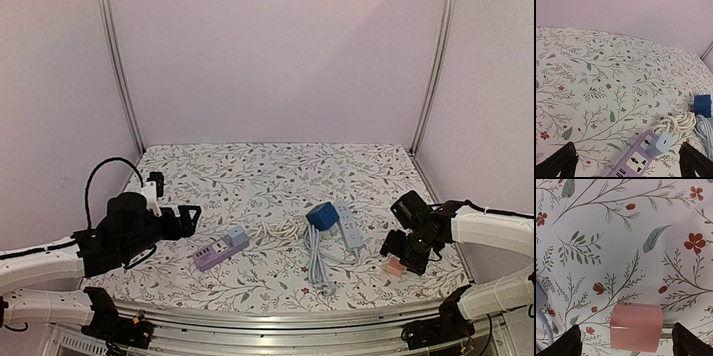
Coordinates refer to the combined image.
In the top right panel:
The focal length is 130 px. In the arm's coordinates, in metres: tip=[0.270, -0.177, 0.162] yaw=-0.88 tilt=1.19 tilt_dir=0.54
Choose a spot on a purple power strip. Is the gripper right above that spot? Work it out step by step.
Purple power strip: pixel (634, 162)
Spot straight below the gripper: (598, 166)
Error right in the picture ~ 0.062 m
Error up in the picture ~ 0.010 m
Picture right, in the arm's axes = (cos(yaw), sin(yaw)) = (cos(-0.88), sin(-0.88)) = (0.637, -0.771)
Picture up, in the arm's axes = (-sin(yaw), cos(yaw)) = (0.771, 0.637)
Move = error right * picture right + error up * picture up = 0.062 * (0.637, -0.771) + 0.010 * (0.771, 0.637) = (0.047, -0.041) m
Goal = tip + move = (0.270, -0.177) + (0.047, -0.041) = (0.317, -0.218) m
Length of the move = sqrt(0.047**2 + (-0.041)**2) = 0.062 m
Lined up (within 0.02 m)? 0.062 >= 0.02, so no
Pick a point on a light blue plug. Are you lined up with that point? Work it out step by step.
Light blue plug: pixel (659, 144)
Spot straight below the gripper: (598, 166)
Error right in the picture ~ 0.094 m
Error up in the picture ~ 0.038 m
Picture right, in the arm's axes = (cos(yaw), sin(yaw)) = (cos(-0.88), sin(-0.88)) = (0.637, -0.771)
Picture up, in the arm's axes = (-sin(yaw), cos(yaw)) = (0.771, 0.637)
Move = error right * picture right + error up * picture up = 0.094 * (0.637, -0.771) + 0.038 * (0.771, 0.637) = (0.089, -0.048) m
Goal = tip + move = (0.270, -0.177) + (0.089, -0.048) = (0.359, -0.225) m
Length of the move = sqrt(0.089**2 + (-0.048)**2) = 0.101 m
Lined up (within 0.02 m)? 0.101 >= 0.02, so no
